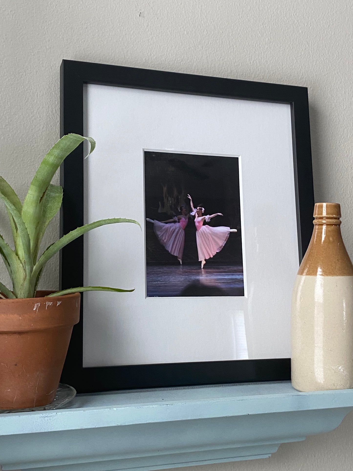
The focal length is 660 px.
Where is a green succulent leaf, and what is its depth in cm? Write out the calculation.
Pixel: (44, 181)
Endpoints: (17, 236), (71, 134)
Size in pixels = √((71 - 17)² + (236 - 134)²) = 115 px
Physical size ≈ 9.0 cm
Distance = focal length · physical size / size in pixels = 660 · 9.0 / 115 = 51.7 cm
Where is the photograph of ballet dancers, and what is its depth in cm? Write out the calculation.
Pixel: (192, 225)
Endpoints: (187, 153), (197, 295)
Size in pixels = √((197 - 187)² + (295 - 153)²) = 142 px
Physical size ≈ 12.9 cm
Distance = focal length · physical size / size in pixels = 660 · 12.9 / 142 = 60.0 cm
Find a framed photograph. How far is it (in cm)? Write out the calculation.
Pixel: (187, 223)
Endpoints: (180, 385), (185, 74)
Size in pixels = √((185 - 180)² + (385 - 74)²) = 311 px
Physical size ≈ 28.1 cm
Distance = focal length · physical size / size in pixels = 660 · 28.1 / 311 = 59.6 cm
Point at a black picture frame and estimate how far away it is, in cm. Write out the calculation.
Pixel: (76, 217)
Endpoints: (154, 387), (182, 74)
Size in pixels = √((182 - 154)² + (387 - 74)²) = 314 px
Physical size ≈ 27.9 cm
Distance = focal length · physical size / size in pixels = 660 · 27.9 / 314 = 58.6 cm
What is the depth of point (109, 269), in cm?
57.9
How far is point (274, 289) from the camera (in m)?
0.617
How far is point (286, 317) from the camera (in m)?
0.617
